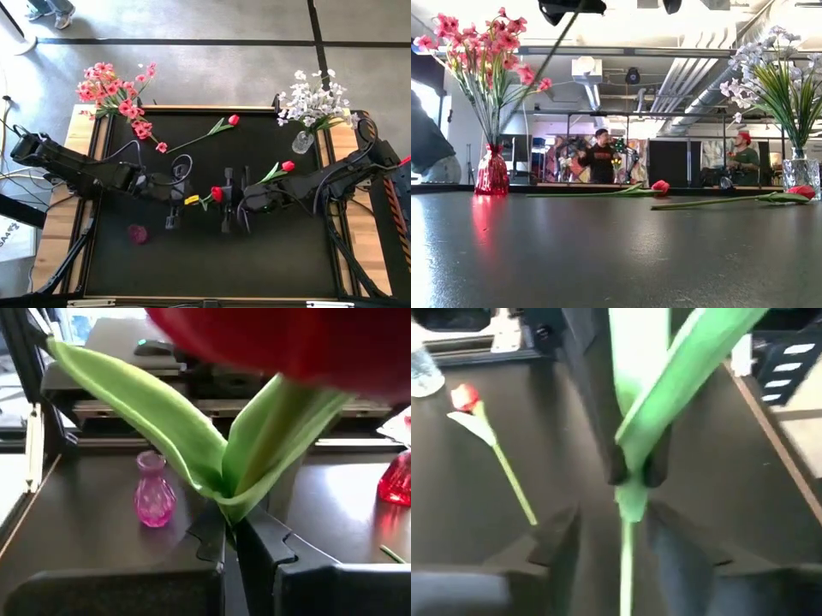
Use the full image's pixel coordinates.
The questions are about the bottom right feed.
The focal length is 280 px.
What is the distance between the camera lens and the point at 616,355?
77 millimetres

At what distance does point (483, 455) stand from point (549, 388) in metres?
0.17

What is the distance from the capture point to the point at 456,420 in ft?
1.37

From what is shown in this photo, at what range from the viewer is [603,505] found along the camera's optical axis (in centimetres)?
35.1

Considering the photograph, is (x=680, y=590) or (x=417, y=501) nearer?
(x=680, y=590)

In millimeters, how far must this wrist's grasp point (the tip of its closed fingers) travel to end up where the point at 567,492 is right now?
259

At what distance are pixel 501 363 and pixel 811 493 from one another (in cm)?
54.8

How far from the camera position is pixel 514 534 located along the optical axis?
0.32m

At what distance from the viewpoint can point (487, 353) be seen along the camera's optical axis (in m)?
0.52

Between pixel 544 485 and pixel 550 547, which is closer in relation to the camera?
pixel 550 547

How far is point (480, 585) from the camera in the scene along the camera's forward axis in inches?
1.27

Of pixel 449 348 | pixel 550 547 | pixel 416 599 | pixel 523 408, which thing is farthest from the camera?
pixel 449 348

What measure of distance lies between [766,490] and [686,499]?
105 mm

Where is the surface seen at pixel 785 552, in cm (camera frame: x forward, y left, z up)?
(32.6, -18.8, -10.1)

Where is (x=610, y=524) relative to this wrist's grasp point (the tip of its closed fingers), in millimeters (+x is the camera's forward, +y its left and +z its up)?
(227, 8, -55)

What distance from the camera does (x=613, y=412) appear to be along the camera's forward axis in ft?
0.25

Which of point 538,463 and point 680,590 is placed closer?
point 680,590

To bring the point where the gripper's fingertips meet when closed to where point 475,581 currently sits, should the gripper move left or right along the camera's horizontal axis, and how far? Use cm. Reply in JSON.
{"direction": "left", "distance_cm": 1.7}

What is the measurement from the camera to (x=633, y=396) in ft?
0.25

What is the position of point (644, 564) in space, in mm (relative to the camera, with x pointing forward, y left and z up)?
(310, -30, -113)

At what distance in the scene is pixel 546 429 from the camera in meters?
0.42

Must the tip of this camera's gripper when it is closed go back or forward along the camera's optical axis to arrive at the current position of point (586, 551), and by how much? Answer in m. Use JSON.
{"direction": "forward", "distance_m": 0.205}

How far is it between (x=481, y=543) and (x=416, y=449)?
20.0cm

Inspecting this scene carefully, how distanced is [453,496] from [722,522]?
34.4cm

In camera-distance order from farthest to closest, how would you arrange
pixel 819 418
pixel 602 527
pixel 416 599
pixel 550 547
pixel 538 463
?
1. pixel 819 418
2. pixel 538 463
3. pixel 602 527
4. pixel 550 547
5. pixel 416 599

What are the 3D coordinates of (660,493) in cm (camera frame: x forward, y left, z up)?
(36.4, -5.4, -4.0)
